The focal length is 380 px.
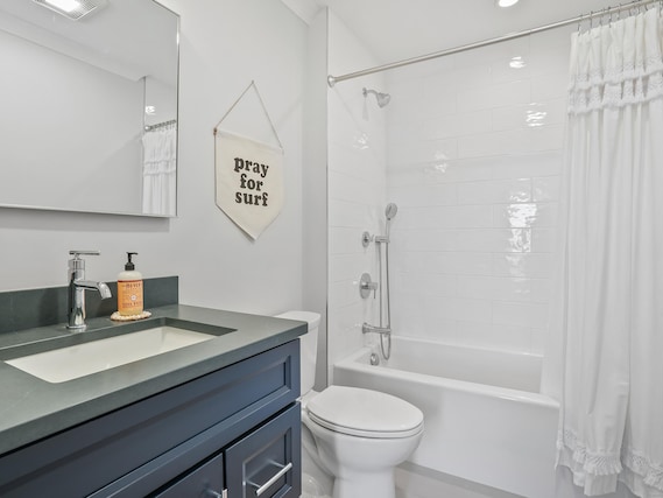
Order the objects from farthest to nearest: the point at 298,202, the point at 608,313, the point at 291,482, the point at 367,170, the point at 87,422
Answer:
the point at 367,170 → the point at 298,202 → the point at 608,313 → the point at 291,482 → the point at 87,422

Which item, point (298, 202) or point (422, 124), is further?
point (422, 124)

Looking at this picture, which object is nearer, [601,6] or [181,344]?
[181,344]

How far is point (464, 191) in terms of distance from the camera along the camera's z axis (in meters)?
2.63

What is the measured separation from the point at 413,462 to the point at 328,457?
62 cm

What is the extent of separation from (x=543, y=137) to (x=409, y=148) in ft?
2.78

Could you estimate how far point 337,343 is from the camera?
2210mm

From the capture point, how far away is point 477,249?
2595mm

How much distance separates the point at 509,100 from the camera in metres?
2.51

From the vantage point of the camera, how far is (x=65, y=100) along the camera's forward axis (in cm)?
105

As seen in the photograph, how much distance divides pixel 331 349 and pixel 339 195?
0.89m

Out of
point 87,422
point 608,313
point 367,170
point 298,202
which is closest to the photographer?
point 87,422

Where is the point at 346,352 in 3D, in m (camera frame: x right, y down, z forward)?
(0.09, 0.63, 2.30)

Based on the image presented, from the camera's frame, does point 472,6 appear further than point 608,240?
Yes

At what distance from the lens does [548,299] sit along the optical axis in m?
2.41

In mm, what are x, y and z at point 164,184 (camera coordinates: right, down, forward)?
(-596, -229, 1324)

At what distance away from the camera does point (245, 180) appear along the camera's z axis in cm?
171

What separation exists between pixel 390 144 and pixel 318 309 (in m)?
1.47

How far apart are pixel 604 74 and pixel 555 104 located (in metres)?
0.78

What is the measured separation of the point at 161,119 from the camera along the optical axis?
1.31 metres

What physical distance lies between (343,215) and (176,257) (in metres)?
1.11

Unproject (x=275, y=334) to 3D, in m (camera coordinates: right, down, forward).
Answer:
(-0.14, 0.21, 0.93)

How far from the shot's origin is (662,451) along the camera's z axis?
145 cm
